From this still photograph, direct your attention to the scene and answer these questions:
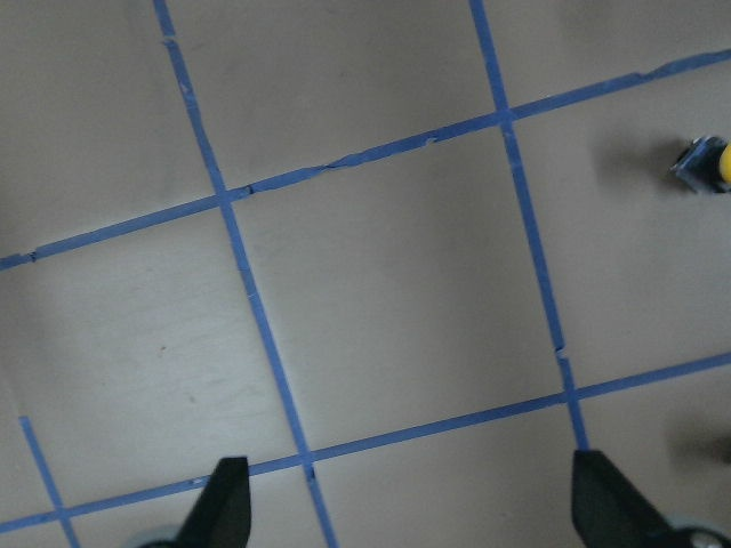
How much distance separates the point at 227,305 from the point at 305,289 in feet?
0.228

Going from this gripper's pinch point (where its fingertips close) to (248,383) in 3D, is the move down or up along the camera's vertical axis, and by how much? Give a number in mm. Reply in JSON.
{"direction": "down", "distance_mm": 39}

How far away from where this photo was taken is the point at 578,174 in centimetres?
42.2

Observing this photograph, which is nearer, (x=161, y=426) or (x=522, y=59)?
(x=522, y=59)

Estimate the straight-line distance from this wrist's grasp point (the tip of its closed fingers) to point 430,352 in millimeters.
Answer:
297

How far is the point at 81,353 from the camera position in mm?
476

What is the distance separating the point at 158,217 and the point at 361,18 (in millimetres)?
232

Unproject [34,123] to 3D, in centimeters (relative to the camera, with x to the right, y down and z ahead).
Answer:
(-28.0, -12.6, 44.4)

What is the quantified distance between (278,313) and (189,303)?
0.078m

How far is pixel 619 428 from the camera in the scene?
1.489 ft

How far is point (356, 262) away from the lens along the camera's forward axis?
44.5cm

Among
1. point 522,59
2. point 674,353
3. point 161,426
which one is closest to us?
point 522,59

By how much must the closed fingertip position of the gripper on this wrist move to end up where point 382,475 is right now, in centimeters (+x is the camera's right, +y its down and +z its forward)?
(0.1, 12.3, 31.6)

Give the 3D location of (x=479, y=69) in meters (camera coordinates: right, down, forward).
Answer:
(0.087, -0.160, 0.413)

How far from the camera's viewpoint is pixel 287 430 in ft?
1.558

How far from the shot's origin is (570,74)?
409mm

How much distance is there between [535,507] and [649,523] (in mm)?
404

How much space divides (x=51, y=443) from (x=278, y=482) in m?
0.215

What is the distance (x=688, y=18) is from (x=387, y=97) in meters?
0.233

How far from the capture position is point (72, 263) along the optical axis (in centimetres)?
46.2

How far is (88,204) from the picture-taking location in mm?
453

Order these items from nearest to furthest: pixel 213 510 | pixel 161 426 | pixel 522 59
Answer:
pixel 213 510 → pixel 522 59 → pixel 161 426

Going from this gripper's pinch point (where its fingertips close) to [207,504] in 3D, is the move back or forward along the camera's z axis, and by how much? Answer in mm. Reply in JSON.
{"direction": "back", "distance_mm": 41}

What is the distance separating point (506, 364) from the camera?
1.481 ft

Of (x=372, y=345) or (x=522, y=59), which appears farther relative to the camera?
(x=372, y=345)

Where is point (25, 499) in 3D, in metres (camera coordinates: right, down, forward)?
(-0.327, 0.216, 0.504)
